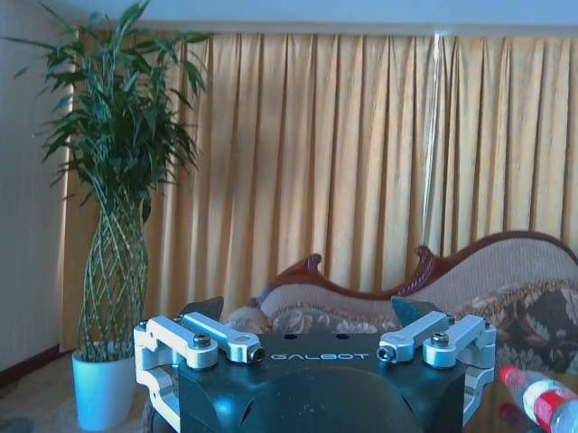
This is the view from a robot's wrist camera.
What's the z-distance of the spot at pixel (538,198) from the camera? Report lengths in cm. Close to 234.7 cm.
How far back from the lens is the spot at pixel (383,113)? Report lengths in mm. 2391 mm, roughly.
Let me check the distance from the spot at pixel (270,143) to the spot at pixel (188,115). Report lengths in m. I'd say 0.617 m.
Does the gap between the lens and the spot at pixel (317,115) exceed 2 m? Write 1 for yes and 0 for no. 1
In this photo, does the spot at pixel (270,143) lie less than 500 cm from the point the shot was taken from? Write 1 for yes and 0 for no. 1
